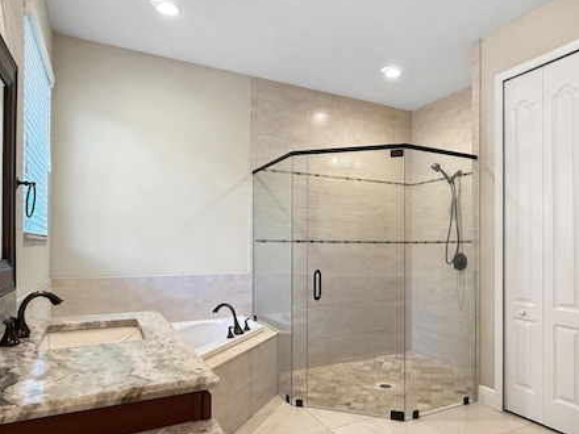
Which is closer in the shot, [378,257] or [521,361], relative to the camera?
[521,361]

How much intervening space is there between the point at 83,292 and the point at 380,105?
10.9 feet

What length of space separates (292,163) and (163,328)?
202cm

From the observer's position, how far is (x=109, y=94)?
3.43 meters

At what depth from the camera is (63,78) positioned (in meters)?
3.32

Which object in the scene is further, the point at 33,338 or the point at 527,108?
the point at 527,108

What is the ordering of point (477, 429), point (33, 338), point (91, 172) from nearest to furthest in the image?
point (33, 338), point (477, 429), point (91, 172)

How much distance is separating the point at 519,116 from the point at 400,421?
2.13 meters

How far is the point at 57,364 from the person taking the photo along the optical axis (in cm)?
114

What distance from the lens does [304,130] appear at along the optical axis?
13.5 feet

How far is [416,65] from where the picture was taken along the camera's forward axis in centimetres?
351

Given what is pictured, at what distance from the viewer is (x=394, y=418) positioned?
2.59 m

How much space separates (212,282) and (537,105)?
276 cm

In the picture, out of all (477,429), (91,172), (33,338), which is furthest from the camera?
(91,172)

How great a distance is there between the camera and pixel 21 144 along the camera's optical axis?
2.01 metres

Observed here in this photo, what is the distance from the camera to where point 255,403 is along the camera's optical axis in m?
2.80

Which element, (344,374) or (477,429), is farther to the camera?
(344,374)

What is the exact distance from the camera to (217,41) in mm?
3279

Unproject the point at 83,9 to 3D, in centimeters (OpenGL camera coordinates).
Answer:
(-133, 135, -297)

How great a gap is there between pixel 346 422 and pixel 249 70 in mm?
2918

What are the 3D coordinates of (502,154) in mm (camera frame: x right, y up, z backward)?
(1449, 424, -2742)

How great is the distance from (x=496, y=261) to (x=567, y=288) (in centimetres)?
49

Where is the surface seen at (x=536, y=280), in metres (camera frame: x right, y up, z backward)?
(1.55, -0.40, -2.48)
